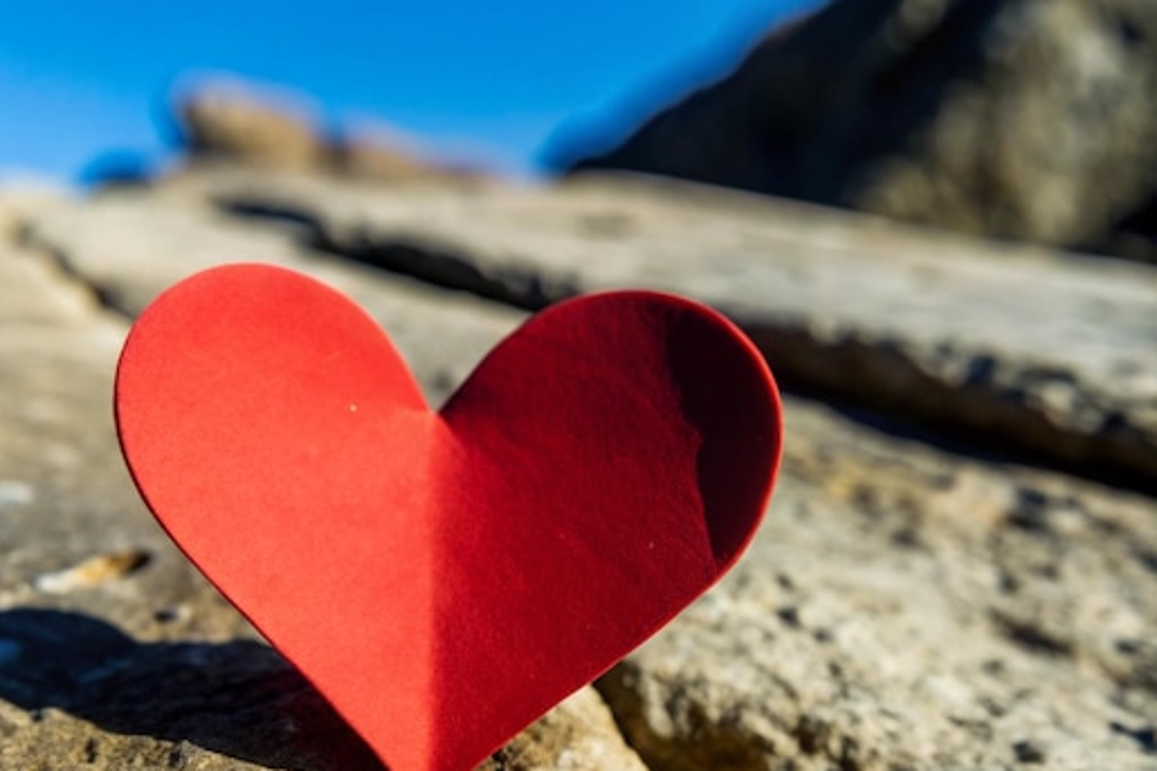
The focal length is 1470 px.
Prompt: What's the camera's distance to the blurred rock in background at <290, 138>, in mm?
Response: 1303 mm

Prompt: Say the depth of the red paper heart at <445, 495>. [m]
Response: 0.171 m

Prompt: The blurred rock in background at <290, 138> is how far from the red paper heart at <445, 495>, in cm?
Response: 119.1 cm

